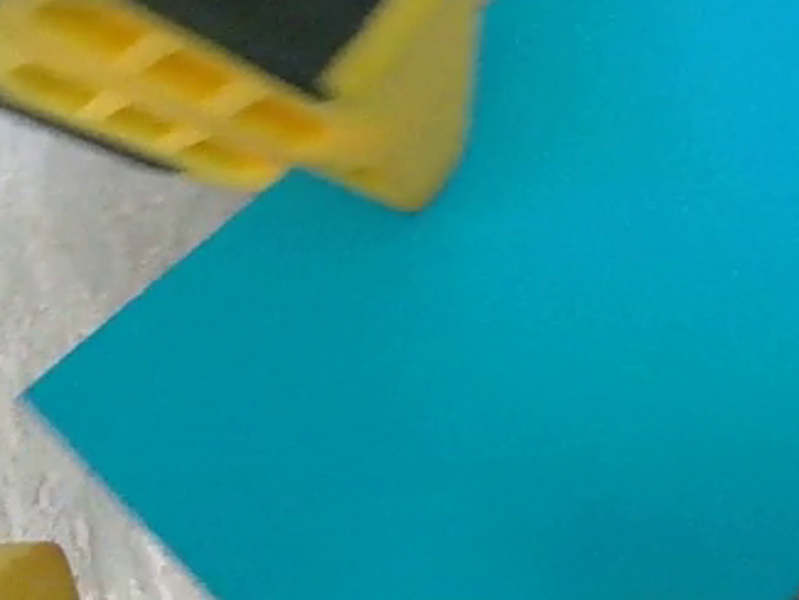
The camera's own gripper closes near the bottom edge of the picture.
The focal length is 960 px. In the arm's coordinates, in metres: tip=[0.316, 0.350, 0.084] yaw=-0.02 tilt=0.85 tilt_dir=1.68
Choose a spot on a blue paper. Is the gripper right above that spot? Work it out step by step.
Blue paper: at (510, 453)
Where the gripper would land: (603, 598)
Gap right in the picture ~ -0.012 m
Gap up in the picture ~ 0.020 m
Picture right, in the arm's axes = (cos(yaw), sin(yaw)) = (cos(-0.02), sin(-0.02)) = (1.000, -0.020)
Picture up, in the arm's axes = (-sin(yaw), cos(yaw)) = (0.020, 1.000)
Move = gap right * picture right + gap up * picture up = -0.012 * (1.000, -0.020) + 0.020 * (0.020, 1.000) = (-0.012, 0.020) m
New position = tip + move = (0.316, 0.350) + (-0.012, 0.020) = (0.304, 0.370) m
Length of the move = sqrt((-0.012)**2 + 0.020**2) = 0.023 m
Lined up (within 0.02 m)? 0.023 >= 0.02, so no
